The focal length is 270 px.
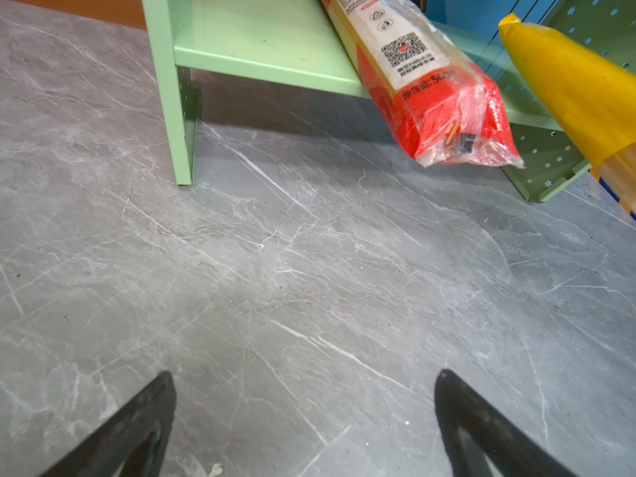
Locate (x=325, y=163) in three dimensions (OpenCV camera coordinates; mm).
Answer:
(8, -90, 340)

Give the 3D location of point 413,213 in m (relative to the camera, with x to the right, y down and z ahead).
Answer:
(0.118, -0.030, 0.338)

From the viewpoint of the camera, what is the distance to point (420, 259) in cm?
29.9

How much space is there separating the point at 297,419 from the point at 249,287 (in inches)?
3.84

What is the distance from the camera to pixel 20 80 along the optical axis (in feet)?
0.879

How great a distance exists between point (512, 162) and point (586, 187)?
0.521 m

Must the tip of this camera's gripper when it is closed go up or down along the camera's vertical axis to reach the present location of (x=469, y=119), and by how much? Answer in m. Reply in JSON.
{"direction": "up", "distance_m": 0.111}

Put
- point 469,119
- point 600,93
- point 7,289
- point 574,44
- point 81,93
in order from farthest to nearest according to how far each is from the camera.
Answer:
point 81,93
point 574,44
point 600,93
point 7,289
point 469,119

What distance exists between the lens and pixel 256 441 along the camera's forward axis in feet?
0.569

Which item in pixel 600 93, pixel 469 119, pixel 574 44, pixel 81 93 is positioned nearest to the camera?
pixel 469 119

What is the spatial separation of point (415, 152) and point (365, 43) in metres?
0.100

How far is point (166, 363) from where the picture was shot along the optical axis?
0.180 meters

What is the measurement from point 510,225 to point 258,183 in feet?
1.143

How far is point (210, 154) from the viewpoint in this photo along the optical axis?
0.292m

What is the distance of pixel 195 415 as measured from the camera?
17.0 cm

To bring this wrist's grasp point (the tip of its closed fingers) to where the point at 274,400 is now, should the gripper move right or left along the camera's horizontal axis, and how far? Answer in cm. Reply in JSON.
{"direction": "left", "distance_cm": 2.6}

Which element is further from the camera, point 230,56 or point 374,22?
point 374,22

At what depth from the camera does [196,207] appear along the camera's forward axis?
0.823ft

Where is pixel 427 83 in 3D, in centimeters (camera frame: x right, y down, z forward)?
(6.3, -8.5, 15.8)

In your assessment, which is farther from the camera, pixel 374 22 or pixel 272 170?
pixel 272 170

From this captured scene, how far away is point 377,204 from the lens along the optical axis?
1.076ft

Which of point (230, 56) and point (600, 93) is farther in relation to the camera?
point (600, 93)

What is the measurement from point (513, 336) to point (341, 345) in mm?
188

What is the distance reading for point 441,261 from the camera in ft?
1.006

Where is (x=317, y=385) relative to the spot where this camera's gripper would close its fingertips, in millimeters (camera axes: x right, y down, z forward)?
(4, 53, 107)

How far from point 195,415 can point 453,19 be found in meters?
0.656

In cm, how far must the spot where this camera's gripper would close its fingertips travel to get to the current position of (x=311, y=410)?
11.7
